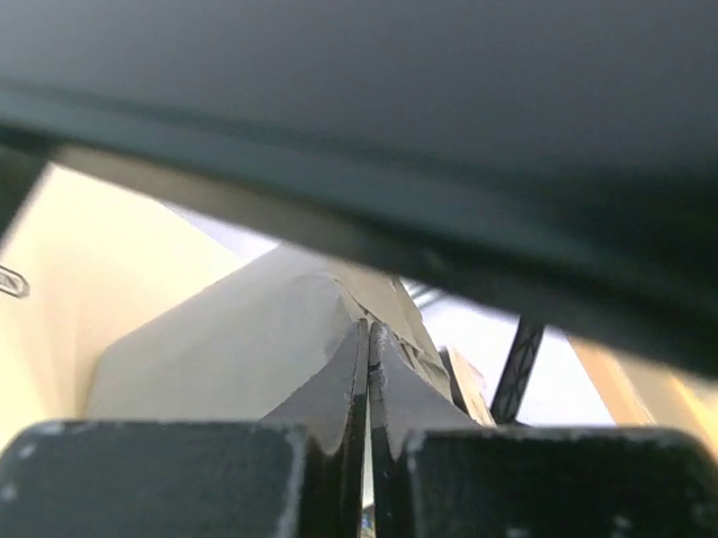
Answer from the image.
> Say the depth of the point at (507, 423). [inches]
I'd estimate 20 in.
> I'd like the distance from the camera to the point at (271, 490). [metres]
About 0.03 m.
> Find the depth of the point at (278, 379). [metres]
The point at (278, 379) sits about 0.17 m away.
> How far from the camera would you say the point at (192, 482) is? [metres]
Looks like 0.03 m.
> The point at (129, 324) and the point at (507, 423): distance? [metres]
The distance is about 0.38 m.
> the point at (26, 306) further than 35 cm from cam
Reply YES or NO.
NO.
